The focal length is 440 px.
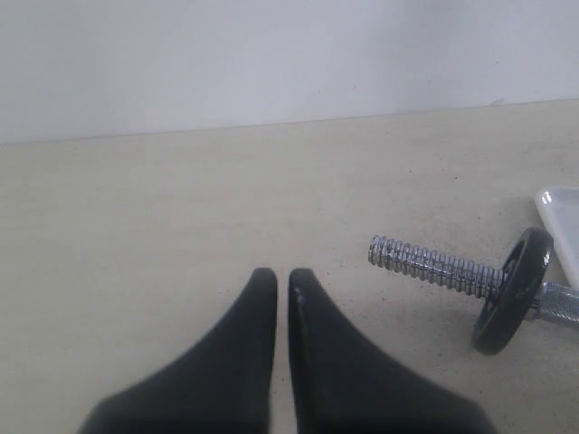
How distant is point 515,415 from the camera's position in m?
0.283

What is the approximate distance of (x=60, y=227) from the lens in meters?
0.475

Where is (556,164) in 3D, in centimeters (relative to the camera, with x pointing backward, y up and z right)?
(-53.8, 3.9, 32.2)

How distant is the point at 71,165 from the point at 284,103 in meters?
0.298

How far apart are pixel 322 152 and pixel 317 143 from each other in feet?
0.093

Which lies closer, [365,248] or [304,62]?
[365,248]

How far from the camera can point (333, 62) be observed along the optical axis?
1.975 feet

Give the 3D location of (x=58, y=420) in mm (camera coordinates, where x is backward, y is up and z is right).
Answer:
(-292, -146, -149)

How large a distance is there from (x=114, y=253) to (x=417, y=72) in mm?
462

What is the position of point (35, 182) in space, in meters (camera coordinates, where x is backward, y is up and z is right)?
(-0.560, 0.018, -0.314)

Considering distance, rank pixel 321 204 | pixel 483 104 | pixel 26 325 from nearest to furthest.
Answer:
pixel 26 325, pixel 321 204, pixel 483 104

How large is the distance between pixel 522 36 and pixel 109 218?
581 millimetres

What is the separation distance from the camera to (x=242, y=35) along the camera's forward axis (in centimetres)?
56.2

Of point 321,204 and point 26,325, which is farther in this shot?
point 321,204

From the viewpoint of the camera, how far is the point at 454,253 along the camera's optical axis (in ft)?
1.354

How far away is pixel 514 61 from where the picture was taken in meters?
0.635

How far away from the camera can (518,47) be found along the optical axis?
62.2 cm

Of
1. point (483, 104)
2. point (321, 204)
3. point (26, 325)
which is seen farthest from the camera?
point (483, 104)

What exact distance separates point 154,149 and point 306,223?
27.6 centimetres

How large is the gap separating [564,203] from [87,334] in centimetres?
47.2

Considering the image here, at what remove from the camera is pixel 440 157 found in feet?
1.857

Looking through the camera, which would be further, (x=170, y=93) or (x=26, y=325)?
(x=170, y=93)

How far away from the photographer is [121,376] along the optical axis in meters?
0.319
